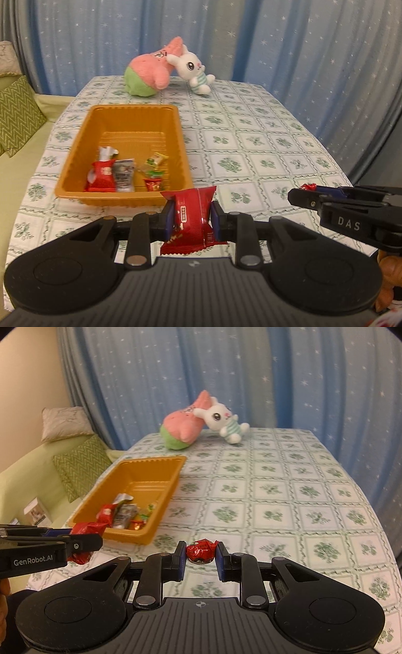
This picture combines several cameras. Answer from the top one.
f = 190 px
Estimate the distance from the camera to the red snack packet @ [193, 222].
About 132 mm
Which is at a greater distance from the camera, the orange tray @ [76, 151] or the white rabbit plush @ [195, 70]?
The white rabbit plush
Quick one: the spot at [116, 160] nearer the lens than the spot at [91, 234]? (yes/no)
No
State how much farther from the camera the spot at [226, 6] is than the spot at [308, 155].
About 101 mm
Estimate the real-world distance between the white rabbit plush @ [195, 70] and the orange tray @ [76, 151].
About 466 mm
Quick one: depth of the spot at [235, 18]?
About 641 mm
